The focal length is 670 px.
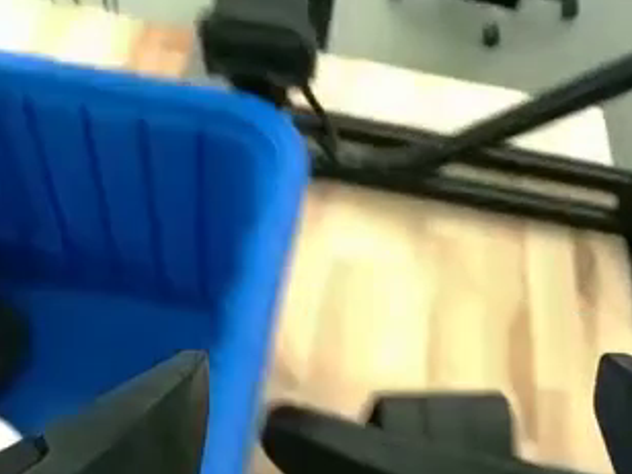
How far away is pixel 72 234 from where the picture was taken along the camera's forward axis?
1.476ft

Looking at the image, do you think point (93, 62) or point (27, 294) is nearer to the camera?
point (27, 294)

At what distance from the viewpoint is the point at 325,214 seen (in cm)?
58.6

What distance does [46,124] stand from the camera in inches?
14.99

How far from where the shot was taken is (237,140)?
0.37 metres

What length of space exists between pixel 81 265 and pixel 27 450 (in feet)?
1.40

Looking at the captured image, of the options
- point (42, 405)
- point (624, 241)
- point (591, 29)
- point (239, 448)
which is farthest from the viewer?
point (591, 29)

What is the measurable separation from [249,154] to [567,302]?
32.9cm

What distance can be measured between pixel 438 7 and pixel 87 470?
7.929 feet

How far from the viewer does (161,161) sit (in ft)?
1.27

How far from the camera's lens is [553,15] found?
7.753 ft

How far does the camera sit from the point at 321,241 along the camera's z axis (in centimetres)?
56.8

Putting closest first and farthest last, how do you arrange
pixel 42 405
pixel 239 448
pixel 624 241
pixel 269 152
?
pixel 239 448, pixel 269 152, pixel 42 405, pixel 624 241

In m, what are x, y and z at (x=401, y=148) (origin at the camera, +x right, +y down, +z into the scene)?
(0.078, -0.080, 0.607)

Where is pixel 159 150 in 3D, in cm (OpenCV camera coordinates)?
(-8.8, -4.9, 38.4)

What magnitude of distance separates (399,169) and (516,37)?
1.87m

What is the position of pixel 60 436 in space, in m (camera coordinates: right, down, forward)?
(-0.028, 0.022, 0.074)

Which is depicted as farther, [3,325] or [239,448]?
[3,325]

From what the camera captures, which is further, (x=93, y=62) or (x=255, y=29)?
(x=93, y=62)

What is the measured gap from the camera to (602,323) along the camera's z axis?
547 mm

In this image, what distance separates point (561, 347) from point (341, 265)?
19.1cm

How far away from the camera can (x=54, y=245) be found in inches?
18.12

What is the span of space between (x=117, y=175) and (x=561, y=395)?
1.181 ft
